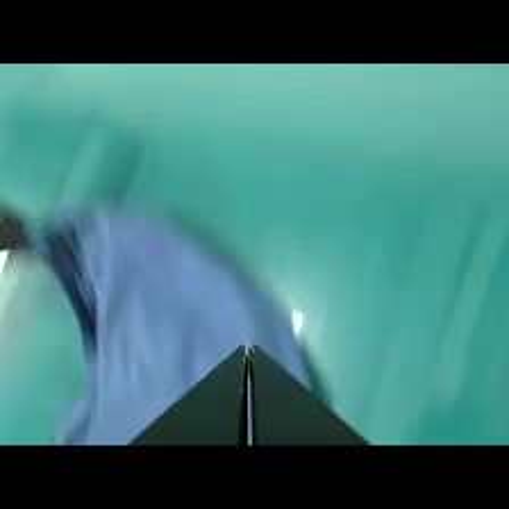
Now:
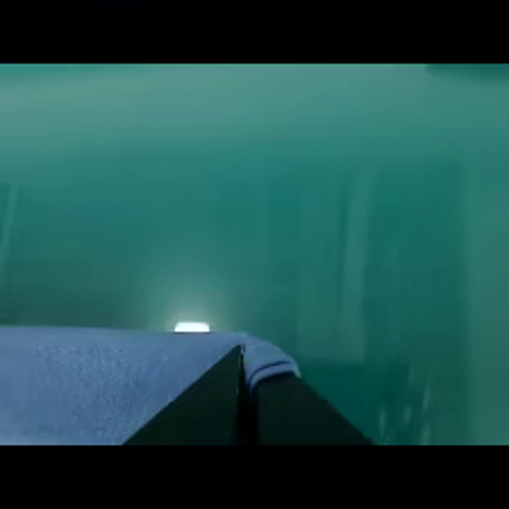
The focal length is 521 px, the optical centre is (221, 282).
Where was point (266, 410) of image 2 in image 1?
on the gripper
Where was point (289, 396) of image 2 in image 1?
on the gripper
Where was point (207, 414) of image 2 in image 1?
on the gripper
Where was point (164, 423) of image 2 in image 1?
on the gripper
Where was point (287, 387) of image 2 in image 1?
on the gripper
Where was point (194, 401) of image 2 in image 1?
on the gripper
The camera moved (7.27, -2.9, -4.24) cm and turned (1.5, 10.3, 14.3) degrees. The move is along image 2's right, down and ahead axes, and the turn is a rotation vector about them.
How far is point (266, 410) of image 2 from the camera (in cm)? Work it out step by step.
Match in image 1: it moves with the camera, so can't triangulate
Depth ≈ 12.5 cm
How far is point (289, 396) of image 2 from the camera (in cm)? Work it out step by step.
Match in image 1: it moves with the camera, so can't triangulate
Depth ≈ 13.0 cm
